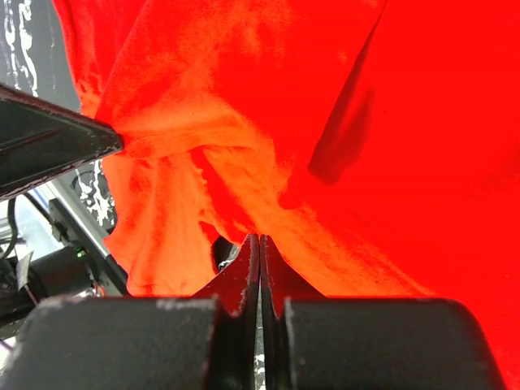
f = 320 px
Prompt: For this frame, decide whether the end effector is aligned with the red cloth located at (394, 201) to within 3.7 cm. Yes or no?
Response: no

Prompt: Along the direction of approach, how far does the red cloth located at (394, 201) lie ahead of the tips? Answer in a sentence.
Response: Projected onto the approach axis, the distance from the fingertips to the red cloth located at (394, 201) comes to 0.9 cm.

